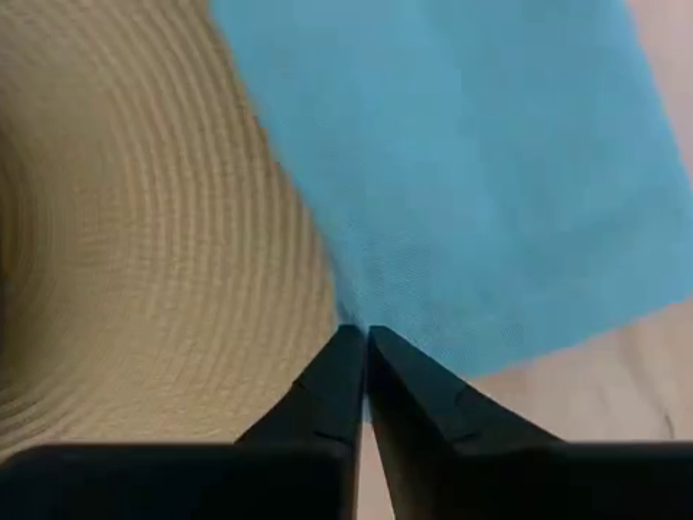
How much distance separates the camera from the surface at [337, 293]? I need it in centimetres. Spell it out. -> Sixteen centimetres.
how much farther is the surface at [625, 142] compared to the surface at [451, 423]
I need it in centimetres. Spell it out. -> Eight centimetres.
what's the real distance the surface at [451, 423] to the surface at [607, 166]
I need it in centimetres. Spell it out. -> Twelve centimetres.
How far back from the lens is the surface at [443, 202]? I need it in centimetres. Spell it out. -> Fourteen centimetres.
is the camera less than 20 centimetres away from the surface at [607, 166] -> Yes.
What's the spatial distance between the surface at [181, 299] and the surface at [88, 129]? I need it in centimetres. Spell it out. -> Seven centimetres.
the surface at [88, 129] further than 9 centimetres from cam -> Yes.
